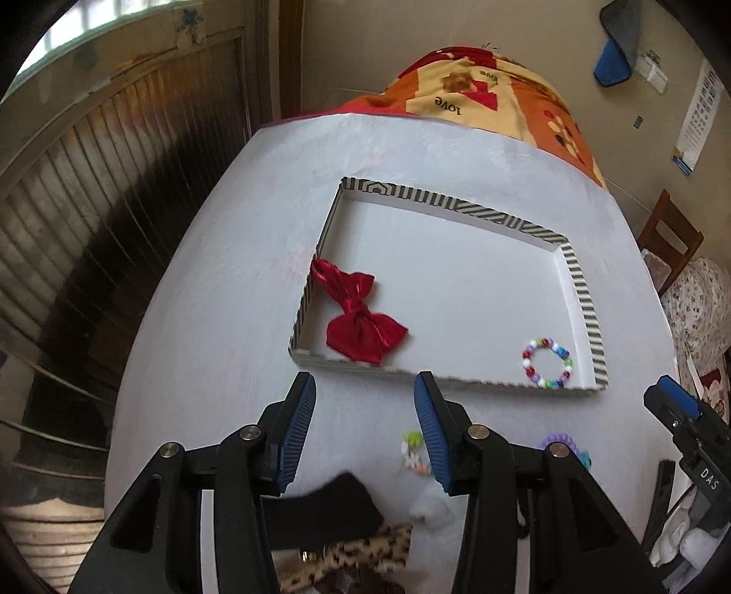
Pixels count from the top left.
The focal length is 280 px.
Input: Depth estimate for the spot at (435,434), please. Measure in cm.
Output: About 8.4 centimetres.
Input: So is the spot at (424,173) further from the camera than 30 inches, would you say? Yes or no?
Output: No.
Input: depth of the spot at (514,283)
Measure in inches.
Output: About 12.2 inches.
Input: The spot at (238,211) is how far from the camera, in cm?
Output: About 31.4 centimetres.
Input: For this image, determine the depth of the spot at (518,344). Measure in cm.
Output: About 26.8 centimetres.
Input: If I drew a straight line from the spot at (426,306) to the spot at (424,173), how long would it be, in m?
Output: About 0.221 metres.
